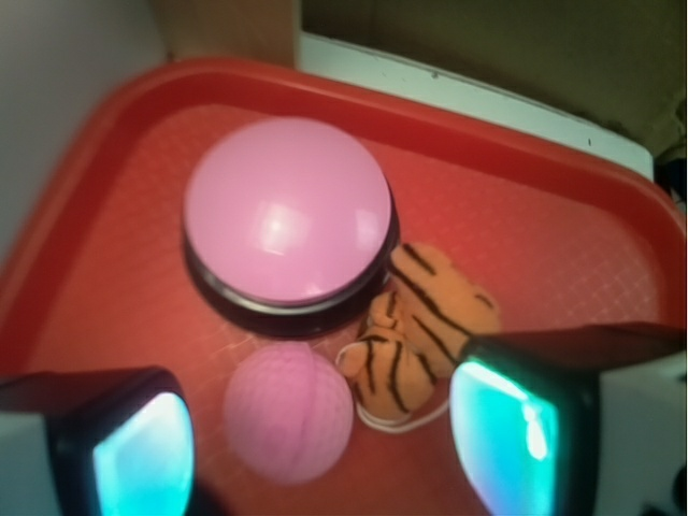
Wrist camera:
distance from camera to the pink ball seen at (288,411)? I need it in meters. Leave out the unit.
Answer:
0.099
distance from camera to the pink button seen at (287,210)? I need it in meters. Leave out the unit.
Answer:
0.117
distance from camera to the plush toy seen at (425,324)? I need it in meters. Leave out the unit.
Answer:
0.108
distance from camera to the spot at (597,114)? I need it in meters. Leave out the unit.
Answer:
0.188
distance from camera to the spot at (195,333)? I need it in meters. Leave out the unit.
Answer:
0.142
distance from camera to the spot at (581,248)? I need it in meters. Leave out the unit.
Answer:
0.160
